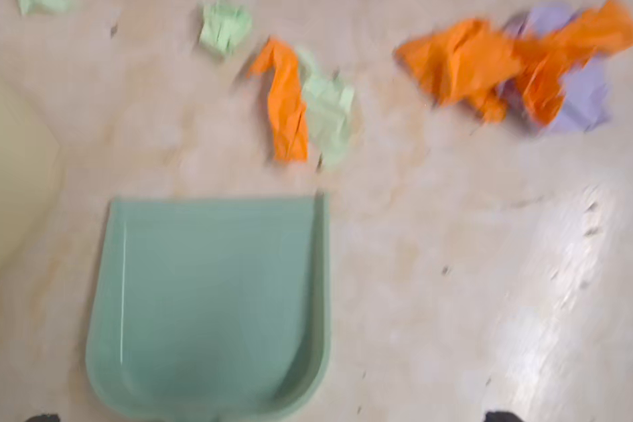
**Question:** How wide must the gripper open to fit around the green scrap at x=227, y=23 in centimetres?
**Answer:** It measures about 3.7 cm.

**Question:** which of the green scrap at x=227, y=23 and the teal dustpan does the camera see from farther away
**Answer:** Farther: the green scrap

